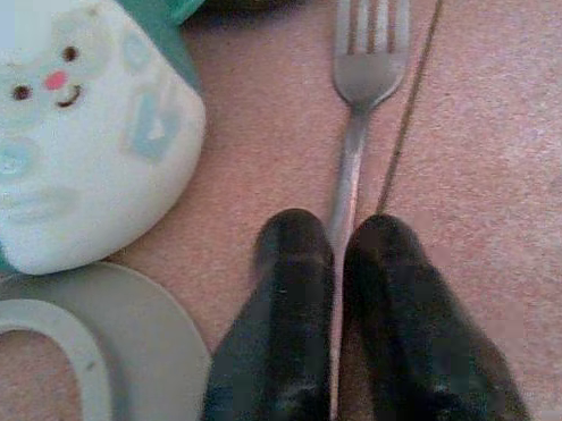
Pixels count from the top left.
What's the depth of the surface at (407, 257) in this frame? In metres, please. 0.088 metres
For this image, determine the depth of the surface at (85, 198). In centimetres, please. 9.1 centimetres
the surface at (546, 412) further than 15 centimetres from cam no
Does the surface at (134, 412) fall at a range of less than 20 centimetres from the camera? yes
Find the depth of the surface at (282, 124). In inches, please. 5.2 inches
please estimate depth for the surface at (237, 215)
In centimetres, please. 11.7 centimetres
